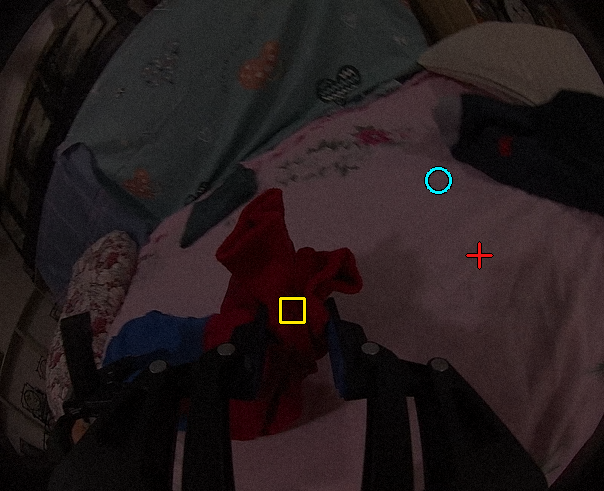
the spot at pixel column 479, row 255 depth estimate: 6.0 inches
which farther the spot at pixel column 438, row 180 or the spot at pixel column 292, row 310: the spot at pixel column 438, row 180
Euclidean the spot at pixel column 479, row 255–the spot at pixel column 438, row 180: 5.2 inches
